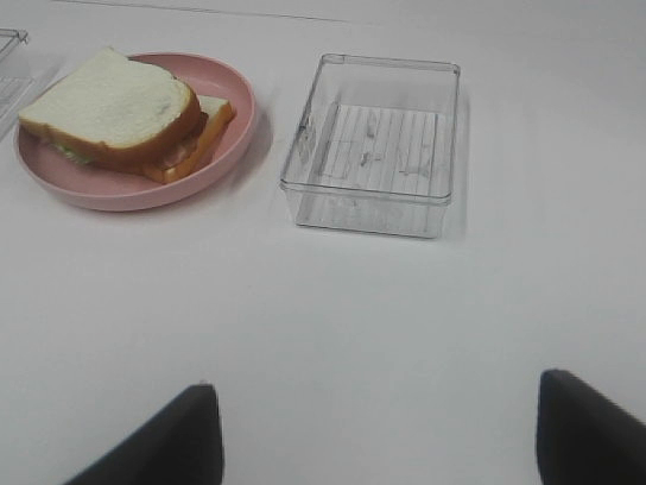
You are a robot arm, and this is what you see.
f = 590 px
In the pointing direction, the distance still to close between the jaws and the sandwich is 40 cm.
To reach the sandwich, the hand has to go left.
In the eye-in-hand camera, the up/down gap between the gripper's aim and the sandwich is 1 cm up.
